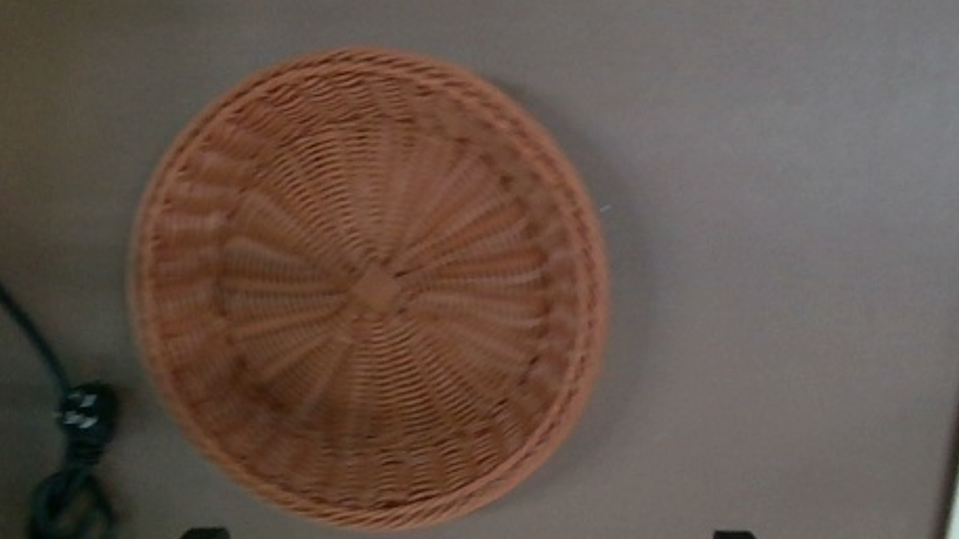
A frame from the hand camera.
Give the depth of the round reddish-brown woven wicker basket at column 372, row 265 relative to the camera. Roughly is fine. 52 cm.
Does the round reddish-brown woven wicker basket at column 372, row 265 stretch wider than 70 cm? Nope.
